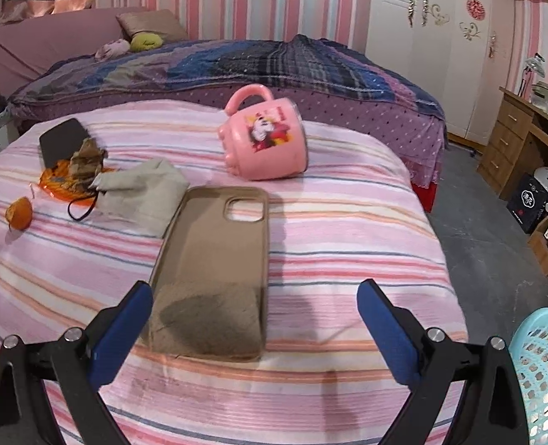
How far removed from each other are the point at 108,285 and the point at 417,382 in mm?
182

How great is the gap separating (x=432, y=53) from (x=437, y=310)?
2339 millimetres

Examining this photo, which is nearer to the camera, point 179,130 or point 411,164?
point 179,130

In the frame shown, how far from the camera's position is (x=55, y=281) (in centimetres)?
13.9

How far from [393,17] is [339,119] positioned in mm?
1627

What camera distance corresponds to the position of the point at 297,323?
0.145 metres

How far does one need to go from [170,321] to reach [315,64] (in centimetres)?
90.1

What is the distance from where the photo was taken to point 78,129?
0.287 metres

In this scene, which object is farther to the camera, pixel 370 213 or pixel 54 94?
pixel 54 94

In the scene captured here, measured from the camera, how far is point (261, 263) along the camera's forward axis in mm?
175

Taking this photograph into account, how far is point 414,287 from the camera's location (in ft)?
0.533

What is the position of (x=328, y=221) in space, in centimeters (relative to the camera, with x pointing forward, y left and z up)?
(20.8, -4.5, 0.1)

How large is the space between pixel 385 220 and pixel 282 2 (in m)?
2.701

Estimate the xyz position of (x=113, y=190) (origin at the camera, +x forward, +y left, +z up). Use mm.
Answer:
(186, 136, 26)

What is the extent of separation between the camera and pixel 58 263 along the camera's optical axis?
151 millimetres

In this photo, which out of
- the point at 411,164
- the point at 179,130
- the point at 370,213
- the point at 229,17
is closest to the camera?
the point at 370,213

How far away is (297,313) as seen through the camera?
150 millimetres

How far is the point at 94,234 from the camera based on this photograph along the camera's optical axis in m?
0.178

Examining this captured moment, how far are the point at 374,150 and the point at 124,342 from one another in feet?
1.093

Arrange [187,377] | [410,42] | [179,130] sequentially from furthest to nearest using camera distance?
[410,42]
[179,130]
[187,377]

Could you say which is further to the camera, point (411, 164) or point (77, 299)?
point (411, 164)

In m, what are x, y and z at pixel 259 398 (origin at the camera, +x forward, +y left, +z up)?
(0.112, 0.006, -0.093)

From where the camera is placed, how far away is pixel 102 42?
1.375m
